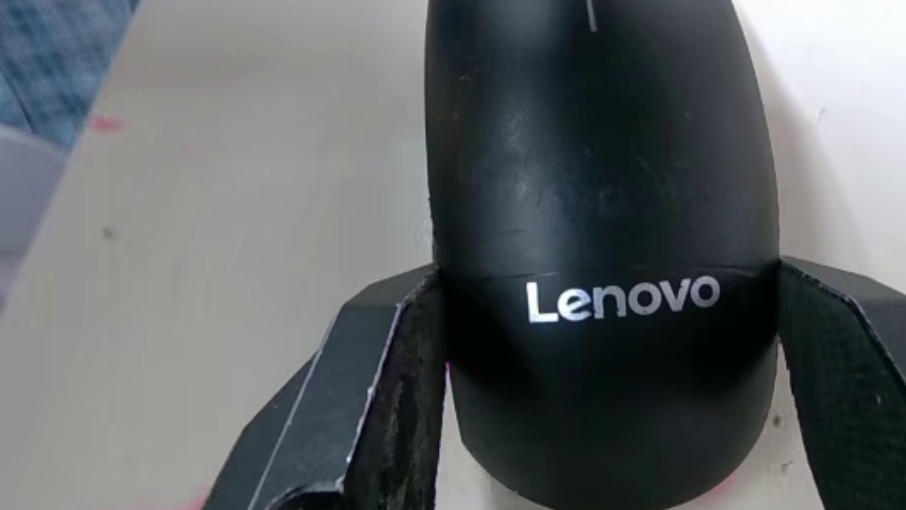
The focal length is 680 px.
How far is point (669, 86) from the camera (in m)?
0.098
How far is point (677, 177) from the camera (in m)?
0.092
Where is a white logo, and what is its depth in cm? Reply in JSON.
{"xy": [645, 296], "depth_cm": 8.7}
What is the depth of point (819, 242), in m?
0.144
